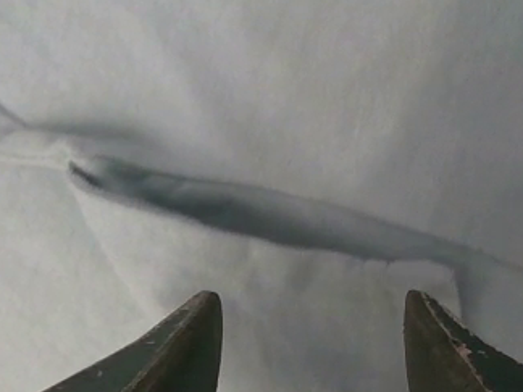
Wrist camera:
Depth-wise, along the approach, the cloth ridge at (312,278) lies in front of the fingers by 2 cm.
